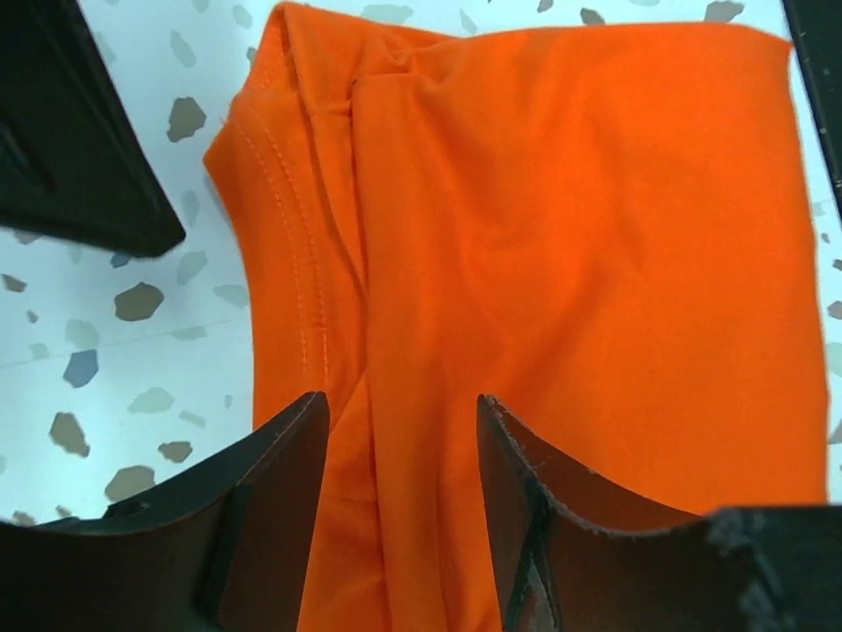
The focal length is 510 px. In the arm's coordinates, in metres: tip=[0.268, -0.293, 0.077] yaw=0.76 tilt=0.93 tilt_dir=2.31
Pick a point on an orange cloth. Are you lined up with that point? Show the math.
Orange cloth: pixel (554, 220)
Spot straight below the gripper: (401, 398)
Error right in the image ≈ 0.056 m
Error up in the image ≈ 0.065 m
Image right, in the arm's axes = (cos(yaw), sin(yaw)) = (cos(0.76), sin(0.76)) = (0.725, 0.689)
Image up, in the arm's axes = (-sin(yaw), cos(yaw)) = (-0.689, 0.725)
Move = error right × image right + error up × image up = 0.056 × (0.725, 0.689) + 0.065 × (-0.689, 0.725) = (-0.004, 0.086) m
New position = tip + move = (0.268, -0.293) + (-0.004, 0.086) = (0.264, -0.207) m
Length of the move = √((-0.004)² + 0.086²) = 0.086 m
Lined up (within 0.02 m)? 0.086 ≥ 0.02, so no
